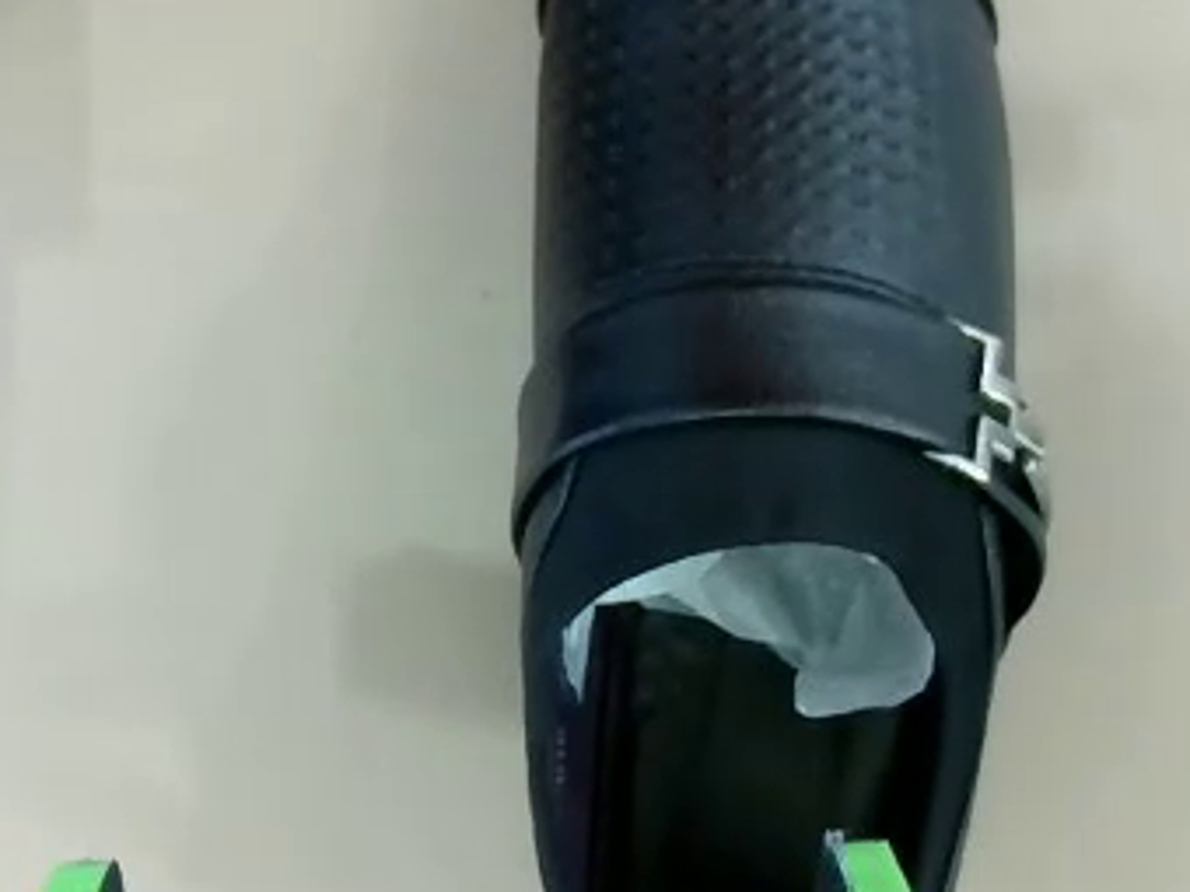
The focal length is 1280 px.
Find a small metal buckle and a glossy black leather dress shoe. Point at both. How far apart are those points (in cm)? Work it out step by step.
Small metal buckle: pixel (1009, 442), depth ≈ 16.8 cm
Glossy black leather dress shoe: pixel (771, 397), depth ≈ 16.5 cm
Gap in the image plane ≈ 3.7 cm
Depth gap = 16.8 - 16.5 = 0.3 cm
Total distance = √(gap in the image plane² + depth gap²) = √(3.7² + 0.3²) = 3.7 cm
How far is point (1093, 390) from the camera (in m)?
0.24
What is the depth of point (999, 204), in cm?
18.8
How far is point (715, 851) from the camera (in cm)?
18.7
